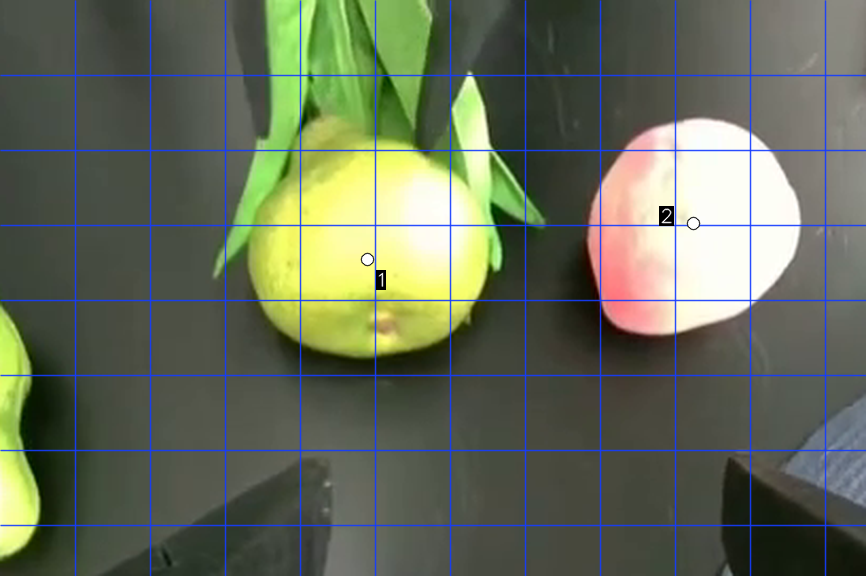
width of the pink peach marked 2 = 8 cm
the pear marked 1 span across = 8 cm
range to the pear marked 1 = 21 cm
